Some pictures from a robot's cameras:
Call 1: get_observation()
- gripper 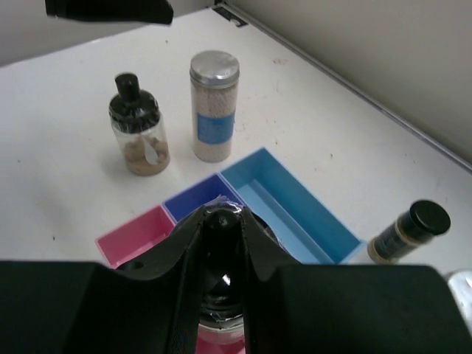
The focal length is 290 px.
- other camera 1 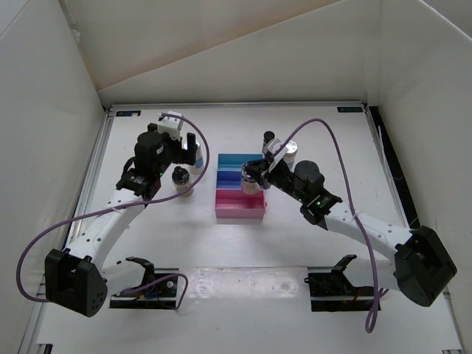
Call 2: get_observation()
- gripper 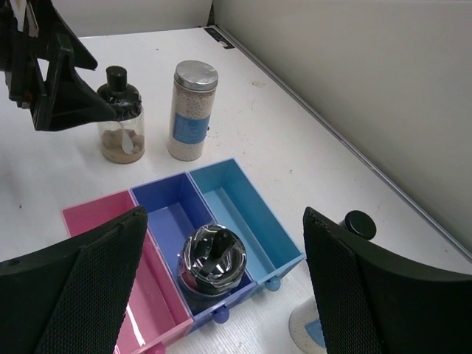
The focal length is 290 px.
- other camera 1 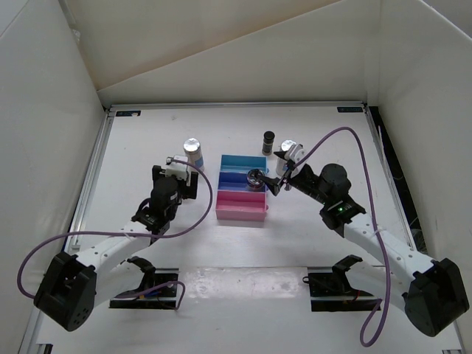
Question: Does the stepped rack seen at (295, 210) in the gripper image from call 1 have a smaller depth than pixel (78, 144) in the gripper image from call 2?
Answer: yes

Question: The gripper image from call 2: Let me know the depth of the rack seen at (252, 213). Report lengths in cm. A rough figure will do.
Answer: 42 centimetres

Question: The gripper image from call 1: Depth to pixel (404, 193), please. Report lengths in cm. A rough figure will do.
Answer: 44 centimetres

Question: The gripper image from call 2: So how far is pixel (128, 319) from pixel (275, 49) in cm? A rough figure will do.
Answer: 69 centimetres

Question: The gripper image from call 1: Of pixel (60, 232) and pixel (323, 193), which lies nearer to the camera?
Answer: pixel (60, 232)

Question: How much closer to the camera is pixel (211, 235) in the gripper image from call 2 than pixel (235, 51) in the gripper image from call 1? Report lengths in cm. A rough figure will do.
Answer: 34 centimetres

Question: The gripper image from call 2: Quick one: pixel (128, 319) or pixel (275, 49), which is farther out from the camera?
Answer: pixel (275, 49)

